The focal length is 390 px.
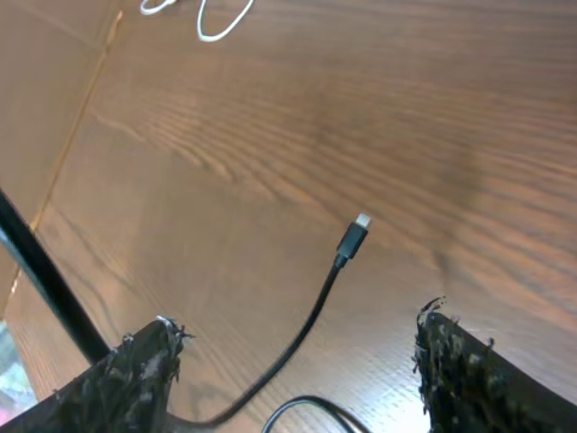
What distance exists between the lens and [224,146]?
0.456 metres

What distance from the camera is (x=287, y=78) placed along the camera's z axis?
0.413 metres

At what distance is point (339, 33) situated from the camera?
38.2 cm

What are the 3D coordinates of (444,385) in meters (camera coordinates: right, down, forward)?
(0.033, 0.036, 0.083)

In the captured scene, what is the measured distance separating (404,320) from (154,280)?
322 millimetres

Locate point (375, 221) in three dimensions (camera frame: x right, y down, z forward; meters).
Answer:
(0.069, 0.004, 0.311)

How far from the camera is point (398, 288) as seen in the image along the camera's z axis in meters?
0.287

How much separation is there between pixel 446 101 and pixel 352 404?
0.239 m

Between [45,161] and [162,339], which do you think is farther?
[45,161]

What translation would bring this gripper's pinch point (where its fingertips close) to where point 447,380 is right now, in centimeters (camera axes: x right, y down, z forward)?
(3.3, -0.1, -1.5)

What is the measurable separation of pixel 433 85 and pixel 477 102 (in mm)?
40

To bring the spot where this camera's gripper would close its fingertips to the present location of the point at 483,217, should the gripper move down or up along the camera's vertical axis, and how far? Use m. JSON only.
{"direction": "up", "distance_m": 0.034}

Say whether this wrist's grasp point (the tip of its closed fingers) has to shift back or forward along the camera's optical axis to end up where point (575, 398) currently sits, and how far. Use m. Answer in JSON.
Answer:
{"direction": "forward", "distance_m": 0.116}

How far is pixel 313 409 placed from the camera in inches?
12.13

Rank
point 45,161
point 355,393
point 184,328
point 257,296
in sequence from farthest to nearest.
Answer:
point 45,161 > point 184,328 > point 257,296 > point 355,393

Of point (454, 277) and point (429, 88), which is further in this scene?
point (429, 88)

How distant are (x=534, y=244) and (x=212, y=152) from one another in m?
0.346

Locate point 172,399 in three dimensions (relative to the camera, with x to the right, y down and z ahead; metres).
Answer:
(-0.124, 0.195, 0.414)

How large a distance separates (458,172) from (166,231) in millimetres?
350

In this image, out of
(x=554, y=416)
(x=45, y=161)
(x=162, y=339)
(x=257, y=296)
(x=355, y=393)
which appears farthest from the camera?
(x=45, y=161)

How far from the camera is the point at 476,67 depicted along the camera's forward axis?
28.7 centimetres

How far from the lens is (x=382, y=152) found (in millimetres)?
321

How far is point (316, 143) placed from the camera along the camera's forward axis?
0.368m

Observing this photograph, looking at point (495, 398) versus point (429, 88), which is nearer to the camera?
point (495, 398)

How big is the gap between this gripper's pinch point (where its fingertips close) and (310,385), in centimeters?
24.3

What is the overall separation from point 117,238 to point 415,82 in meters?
0.455

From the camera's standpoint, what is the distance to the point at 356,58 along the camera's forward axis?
361 millimetres
